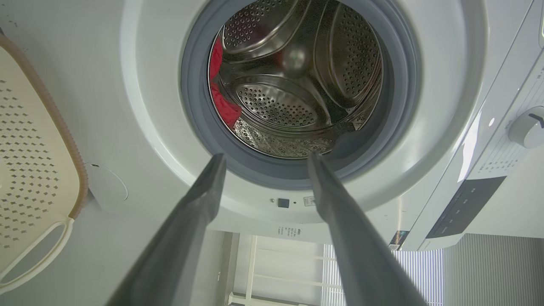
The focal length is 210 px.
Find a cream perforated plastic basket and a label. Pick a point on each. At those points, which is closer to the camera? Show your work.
Cream perforated plastic basket: at (42, 169), depth ~ 33.3 cm
Label: at (287, 232), depth ~ 45.1 cm
Comparison: 33.3 < 45.1
Closer to the camera: cream perforated plastic basket
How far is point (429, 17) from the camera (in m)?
0.240
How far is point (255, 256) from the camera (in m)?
2.175
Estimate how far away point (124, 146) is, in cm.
38.8
